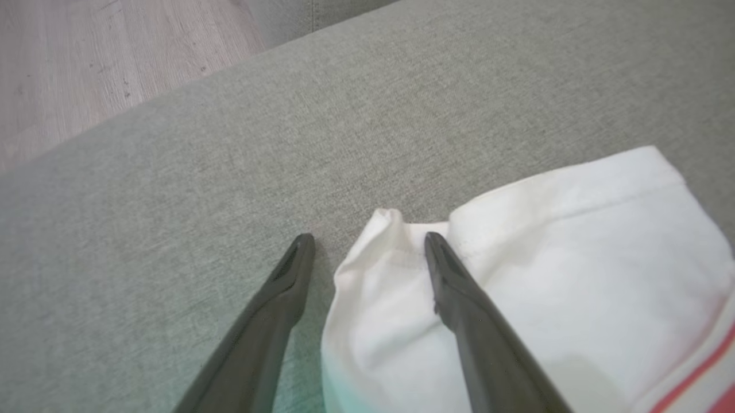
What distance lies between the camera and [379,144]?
116 millimetres

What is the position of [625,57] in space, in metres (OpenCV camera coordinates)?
(0.123, -0.077, 0.126)

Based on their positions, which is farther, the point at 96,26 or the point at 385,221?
the point at 96,26

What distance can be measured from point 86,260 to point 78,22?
85.8cm

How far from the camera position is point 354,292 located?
96mm

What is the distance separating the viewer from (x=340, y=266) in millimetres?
97

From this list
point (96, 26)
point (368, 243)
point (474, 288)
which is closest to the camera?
point (474, 288)

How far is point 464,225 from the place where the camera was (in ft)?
0.34

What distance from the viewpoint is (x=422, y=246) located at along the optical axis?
4.03 inches

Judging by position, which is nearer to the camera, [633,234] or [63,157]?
[633,234]

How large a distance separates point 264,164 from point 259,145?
0.034 feet

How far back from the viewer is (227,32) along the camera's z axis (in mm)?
585

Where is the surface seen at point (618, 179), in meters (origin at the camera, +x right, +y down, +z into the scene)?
(0.096, -0.015, 0.103)

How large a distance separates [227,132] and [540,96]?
0.456 feet

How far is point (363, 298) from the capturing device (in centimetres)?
9.6

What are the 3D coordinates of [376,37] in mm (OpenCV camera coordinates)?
(5, -92, 142)

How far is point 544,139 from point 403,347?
99mm

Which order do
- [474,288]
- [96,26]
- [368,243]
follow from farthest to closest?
[96,26] > [368,243] > [474,288]

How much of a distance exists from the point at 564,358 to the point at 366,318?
0.06m

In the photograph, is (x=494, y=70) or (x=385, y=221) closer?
(x=385, y=221)

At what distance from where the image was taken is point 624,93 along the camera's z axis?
119 mm

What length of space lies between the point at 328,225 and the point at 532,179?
8.0 cm

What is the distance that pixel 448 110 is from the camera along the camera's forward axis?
0.12 m
